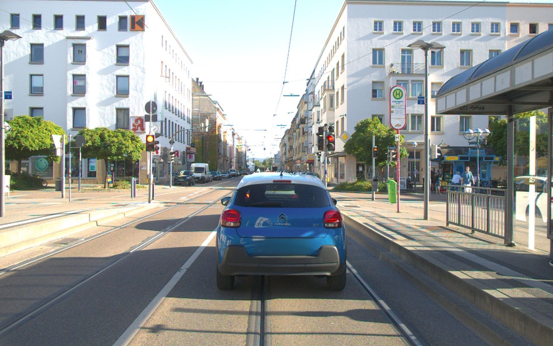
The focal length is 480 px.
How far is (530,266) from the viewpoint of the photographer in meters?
6.22

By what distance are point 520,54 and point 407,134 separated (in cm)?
4310

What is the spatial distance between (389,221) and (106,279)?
22.9 feet

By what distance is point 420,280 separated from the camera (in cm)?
639

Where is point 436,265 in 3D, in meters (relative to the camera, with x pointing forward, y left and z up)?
(6.38, -2.14, -1.18)

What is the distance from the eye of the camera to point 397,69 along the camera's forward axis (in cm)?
4837

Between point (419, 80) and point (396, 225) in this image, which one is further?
point (419, 80)

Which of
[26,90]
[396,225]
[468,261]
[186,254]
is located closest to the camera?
[468,261]

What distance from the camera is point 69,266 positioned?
25.0ft

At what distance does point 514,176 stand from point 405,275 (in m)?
3.05

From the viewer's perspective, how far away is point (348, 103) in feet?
158

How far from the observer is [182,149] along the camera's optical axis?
6729cm

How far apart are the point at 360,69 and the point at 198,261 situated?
42927 millimetres

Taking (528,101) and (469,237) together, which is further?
(469,237)

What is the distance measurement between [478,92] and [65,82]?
47967 mm

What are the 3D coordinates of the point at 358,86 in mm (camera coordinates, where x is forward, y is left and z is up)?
(48301, -8275, 8338)

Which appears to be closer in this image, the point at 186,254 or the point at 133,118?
the point at 186,254

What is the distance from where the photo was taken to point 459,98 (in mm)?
7487

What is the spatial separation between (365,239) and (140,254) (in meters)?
4.51

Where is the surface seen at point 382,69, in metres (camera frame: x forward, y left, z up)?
(48.33, -10.76, 9.96)

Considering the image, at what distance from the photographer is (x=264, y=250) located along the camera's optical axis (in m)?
5.72

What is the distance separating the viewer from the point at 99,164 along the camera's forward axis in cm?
4776

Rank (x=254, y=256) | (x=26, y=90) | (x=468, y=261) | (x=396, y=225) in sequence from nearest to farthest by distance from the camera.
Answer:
(x=254, y=256)
(x=468, y=261)
(x=396, y=225)
(x=26, y=90)
